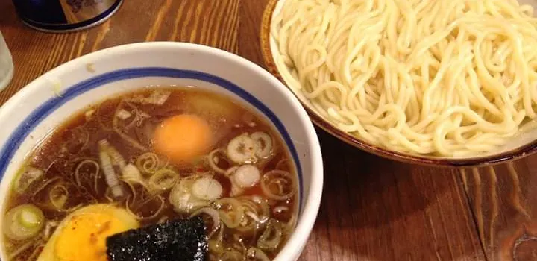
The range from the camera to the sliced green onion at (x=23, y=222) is 43.4 cm.
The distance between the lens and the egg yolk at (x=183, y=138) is 47.6 cm.
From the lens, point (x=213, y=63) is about 46.6 cm away.
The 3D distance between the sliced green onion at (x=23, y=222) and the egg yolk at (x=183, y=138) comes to 10.3 cm.
